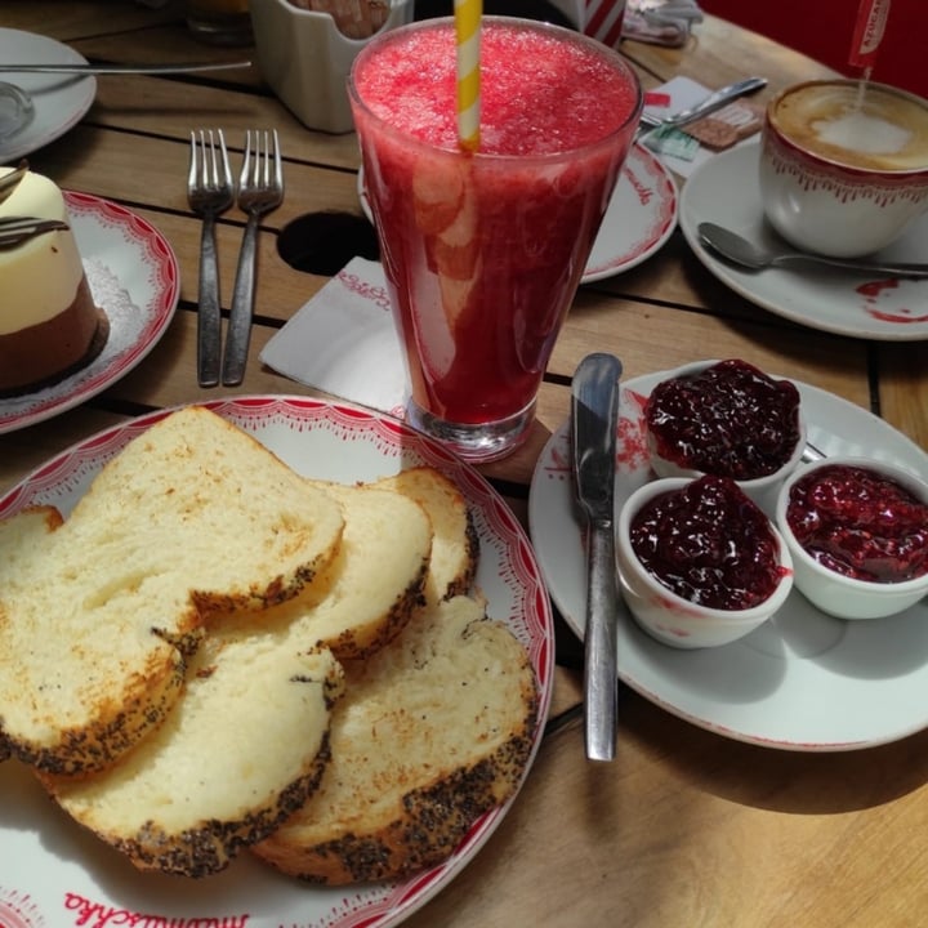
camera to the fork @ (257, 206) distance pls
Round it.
62 cm
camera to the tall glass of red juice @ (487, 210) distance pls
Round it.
44 cm
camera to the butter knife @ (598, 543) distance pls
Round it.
46 cm
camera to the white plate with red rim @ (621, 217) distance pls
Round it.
62 cm
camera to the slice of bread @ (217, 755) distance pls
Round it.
40 cm
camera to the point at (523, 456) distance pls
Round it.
53 cm
